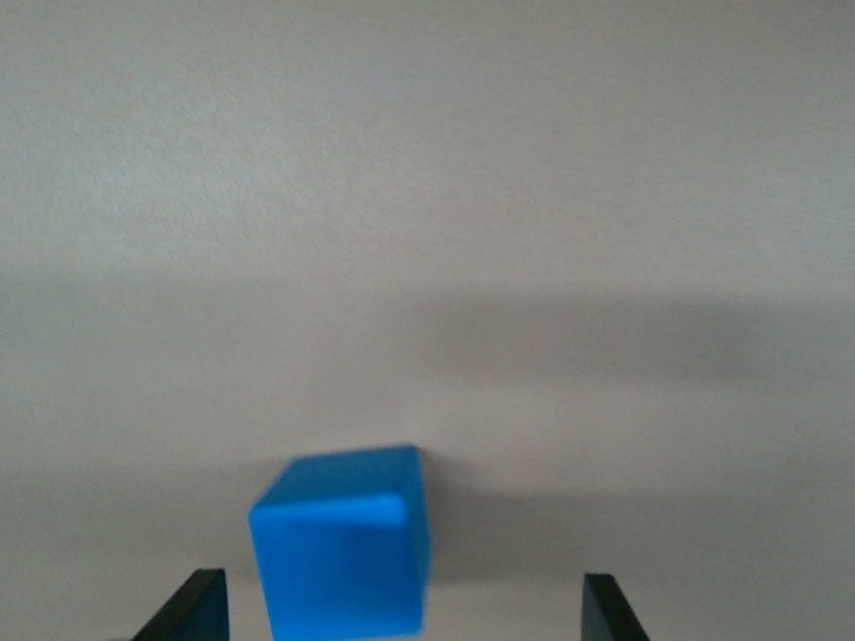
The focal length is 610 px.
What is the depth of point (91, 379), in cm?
22.4
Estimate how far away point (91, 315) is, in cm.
21.9
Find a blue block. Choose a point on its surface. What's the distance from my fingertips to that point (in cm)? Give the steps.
Where the fingertips would meet: pixel (411, 588), depth: about 16.4 cm
Blue block: pixel (341, 533), depth: about 18.4 cm
Ahead = object depth - fingertip depth = 18.4 - 16.4 = 2.0 cm
Right of the fingertips: about -2.3 cm
Down from the fingertips: about -0.9 cm
Total distance = sqrt(ahead^2 + right^2 + down^2) = sqrt(2.0^2 + (-2.3)^2 + (-0.9)^2) = 3.2 cm
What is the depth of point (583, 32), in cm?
19.7
